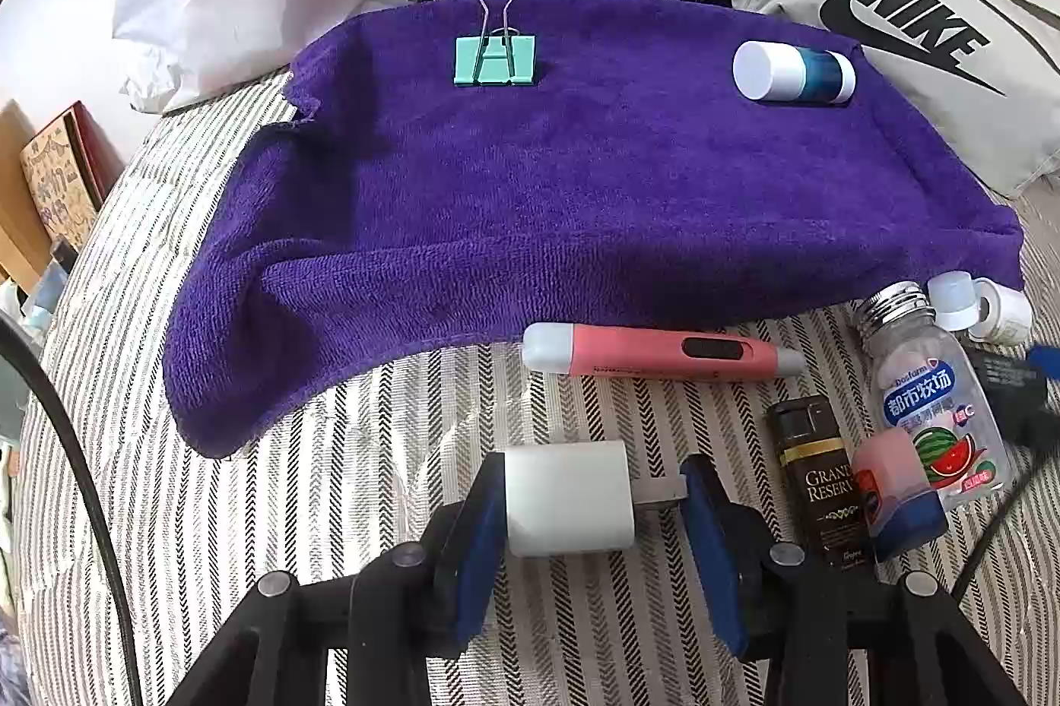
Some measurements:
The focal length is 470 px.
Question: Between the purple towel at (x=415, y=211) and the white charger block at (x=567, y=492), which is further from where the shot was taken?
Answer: the purple towel

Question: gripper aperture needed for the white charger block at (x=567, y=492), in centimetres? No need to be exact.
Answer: 3 centimetres

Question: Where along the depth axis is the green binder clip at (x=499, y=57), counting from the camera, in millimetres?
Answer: 203 millimetres

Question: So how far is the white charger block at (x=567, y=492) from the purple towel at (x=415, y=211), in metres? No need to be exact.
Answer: 0.12 metres

